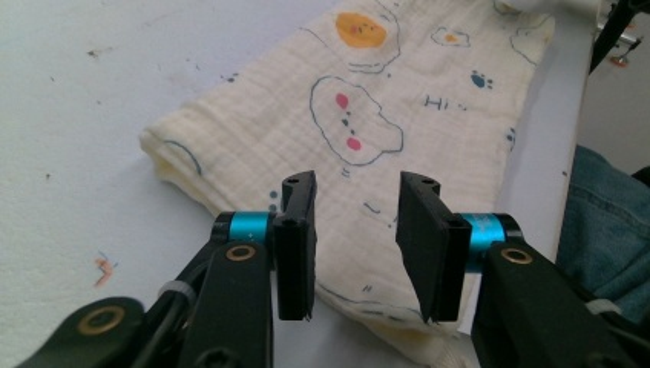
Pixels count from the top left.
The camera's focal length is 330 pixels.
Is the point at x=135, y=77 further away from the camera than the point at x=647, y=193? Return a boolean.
False

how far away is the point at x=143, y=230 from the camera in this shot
~13.2 cm.

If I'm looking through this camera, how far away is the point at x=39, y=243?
~12.3 cm.

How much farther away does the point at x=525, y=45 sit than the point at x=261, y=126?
~11.1 cm.

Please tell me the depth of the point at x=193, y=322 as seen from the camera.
~5.1 cm.

